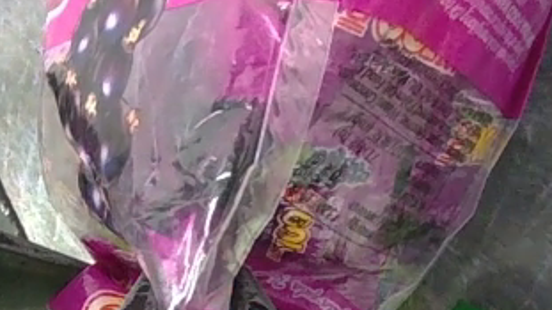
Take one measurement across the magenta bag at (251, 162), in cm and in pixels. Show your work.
True size ≈ 8.7 cm
Edges: (42, 159), (490, 167)
Apparent size = √((490 − 42)² + (167 − 159)²) = 448 px
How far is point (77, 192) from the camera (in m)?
0.151
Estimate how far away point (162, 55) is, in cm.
12.6
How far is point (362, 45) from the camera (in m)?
0.116
